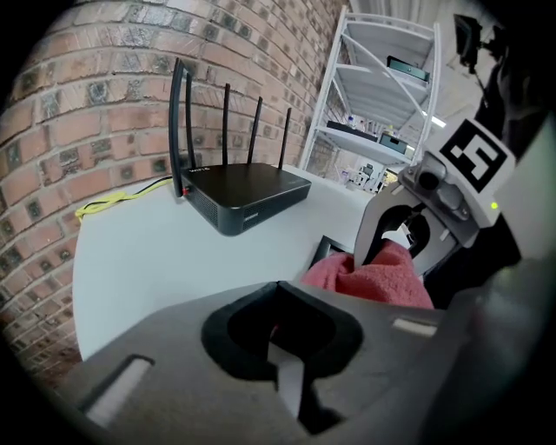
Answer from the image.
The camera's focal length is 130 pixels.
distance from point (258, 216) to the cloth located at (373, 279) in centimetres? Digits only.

15.5

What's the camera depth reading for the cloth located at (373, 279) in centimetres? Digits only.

7.7

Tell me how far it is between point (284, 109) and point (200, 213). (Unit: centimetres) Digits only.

59.0

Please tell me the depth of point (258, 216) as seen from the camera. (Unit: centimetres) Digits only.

18.8

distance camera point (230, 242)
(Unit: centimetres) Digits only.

15.8

